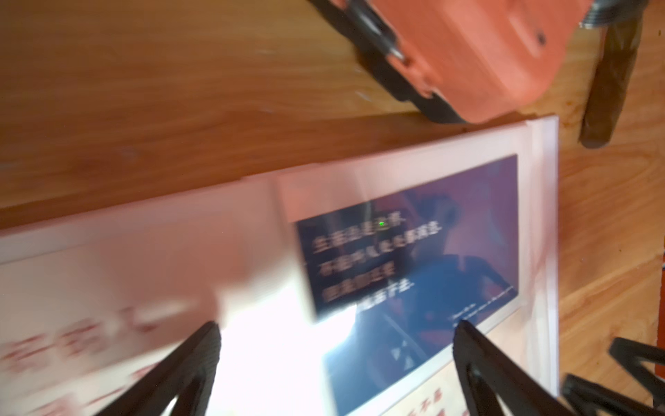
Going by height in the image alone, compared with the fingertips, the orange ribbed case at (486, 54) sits higher.
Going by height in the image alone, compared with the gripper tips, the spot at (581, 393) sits lower.
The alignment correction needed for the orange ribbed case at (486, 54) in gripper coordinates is 5.4 centimeters to the right and 9.4 centimeters up.
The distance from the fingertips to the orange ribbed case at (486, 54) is 11.4 centimeters.
